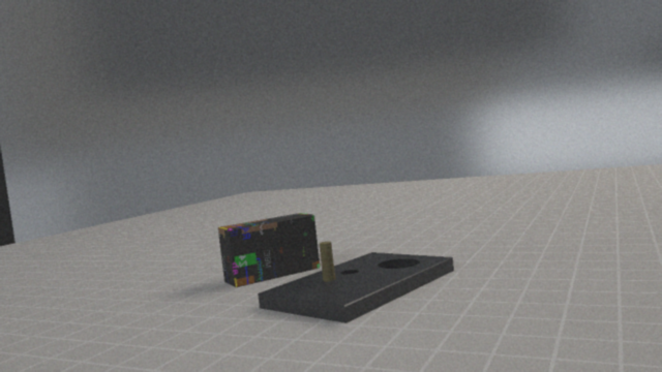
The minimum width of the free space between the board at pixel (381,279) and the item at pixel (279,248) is 31 mm.
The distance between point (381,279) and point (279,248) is 94 mm.
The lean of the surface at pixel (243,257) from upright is 0 deg.
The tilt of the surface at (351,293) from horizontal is 0 deg.
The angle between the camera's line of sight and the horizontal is 4 deg.
